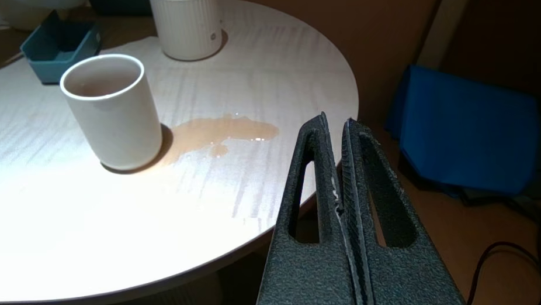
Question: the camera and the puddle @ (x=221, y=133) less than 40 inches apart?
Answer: yes

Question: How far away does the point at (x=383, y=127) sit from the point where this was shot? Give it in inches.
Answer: about 37.0 inches

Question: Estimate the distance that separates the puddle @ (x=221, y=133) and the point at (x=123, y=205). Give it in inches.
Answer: about 5.2 inches

